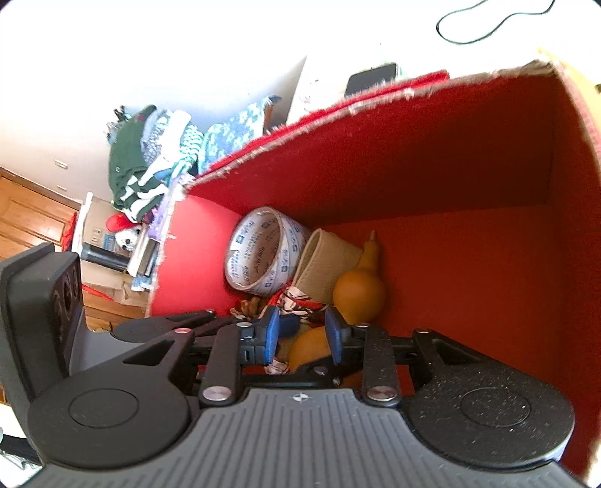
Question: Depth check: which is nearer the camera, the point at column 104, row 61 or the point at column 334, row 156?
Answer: the point at column 334, row 156

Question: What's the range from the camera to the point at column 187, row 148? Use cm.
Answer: approx. 58.4 centimetres

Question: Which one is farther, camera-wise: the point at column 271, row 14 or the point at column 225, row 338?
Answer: the point at column 271, row 14

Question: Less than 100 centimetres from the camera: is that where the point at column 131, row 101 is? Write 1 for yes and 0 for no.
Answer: 1

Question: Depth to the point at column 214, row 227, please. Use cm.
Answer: approx. 25.2 centimetres

